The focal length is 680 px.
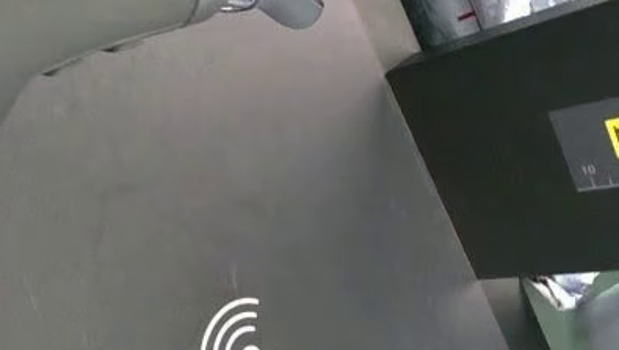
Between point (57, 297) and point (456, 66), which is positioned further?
point (456, 66)

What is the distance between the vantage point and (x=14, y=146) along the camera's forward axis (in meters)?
0.264

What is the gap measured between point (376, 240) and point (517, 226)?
88mm

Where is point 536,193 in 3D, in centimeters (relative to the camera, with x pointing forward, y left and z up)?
(38.0, -13.3, -1.1)

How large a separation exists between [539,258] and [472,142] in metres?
0.083

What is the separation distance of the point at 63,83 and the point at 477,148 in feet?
0.744

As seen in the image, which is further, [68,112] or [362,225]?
[362,225]

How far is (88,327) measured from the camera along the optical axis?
0.272 m

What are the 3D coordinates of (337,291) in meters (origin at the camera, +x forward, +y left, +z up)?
(0.361, -0.016, -0.061)

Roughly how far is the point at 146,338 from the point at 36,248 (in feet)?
0.186

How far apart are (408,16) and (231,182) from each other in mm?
201

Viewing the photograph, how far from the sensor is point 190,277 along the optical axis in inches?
12.00

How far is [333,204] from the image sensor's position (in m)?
0.369

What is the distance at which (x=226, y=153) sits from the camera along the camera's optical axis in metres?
0.328

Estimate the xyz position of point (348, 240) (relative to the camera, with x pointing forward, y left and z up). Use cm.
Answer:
(37.3, -2.3, -3.6)

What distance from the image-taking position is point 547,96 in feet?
1.142

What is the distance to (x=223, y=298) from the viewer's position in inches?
12.38

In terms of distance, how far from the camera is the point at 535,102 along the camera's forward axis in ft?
1.164

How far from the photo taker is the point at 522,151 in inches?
14.70

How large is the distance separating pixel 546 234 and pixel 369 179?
0.363 ft
